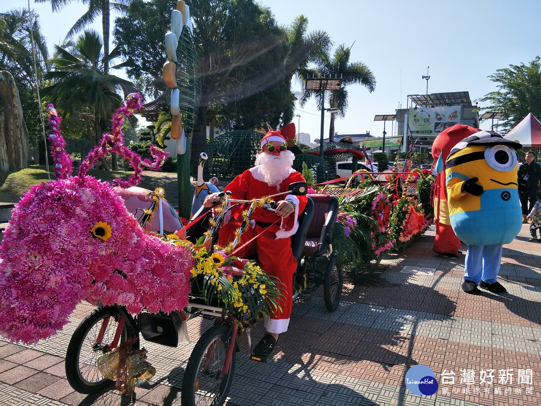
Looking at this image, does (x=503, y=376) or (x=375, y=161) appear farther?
(x=375, y=161)

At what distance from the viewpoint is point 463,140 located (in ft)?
17.2

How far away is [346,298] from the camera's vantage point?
5195mm

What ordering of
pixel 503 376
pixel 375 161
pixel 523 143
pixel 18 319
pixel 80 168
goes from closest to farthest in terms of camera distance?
pixel 18 319
pixel 80 168
pixel 503 376
pixel 523 143
pixel 375 161

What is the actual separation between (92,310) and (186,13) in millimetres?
5133

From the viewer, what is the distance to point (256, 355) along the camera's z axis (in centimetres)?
309

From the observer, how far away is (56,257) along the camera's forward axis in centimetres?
194

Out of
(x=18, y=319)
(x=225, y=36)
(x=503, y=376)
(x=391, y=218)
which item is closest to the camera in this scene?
(x=18, y=319)

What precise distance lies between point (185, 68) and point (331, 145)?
1690 cm

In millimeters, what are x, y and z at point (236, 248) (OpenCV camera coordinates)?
(-274, 373, 3307)

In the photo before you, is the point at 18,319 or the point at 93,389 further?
the point at 93,389

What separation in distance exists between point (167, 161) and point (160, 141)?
47.5 ft

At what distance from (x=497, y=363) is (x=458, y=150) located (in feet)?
8.99

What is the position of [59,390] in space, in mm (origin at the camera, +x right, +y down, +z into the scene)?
(-1550, 1381, 2980)

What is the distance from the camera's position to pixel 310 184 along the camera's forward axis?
695cm

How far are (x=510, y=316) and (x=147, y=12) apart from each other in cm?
1897

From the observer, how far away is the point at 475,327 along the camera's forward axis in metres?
4.18

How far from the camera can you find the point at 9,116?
44.1 ft

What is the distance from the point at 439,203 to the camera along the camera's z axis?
6590mm

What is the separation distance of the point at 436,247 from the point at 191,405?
5963 millimetres

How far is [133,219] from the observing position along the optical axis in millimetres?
2340

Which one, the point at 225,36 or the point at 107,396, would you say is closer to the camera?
the point at 107,396

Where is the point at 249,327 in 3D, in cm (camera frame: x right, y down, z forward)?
(-16, 92, 301)
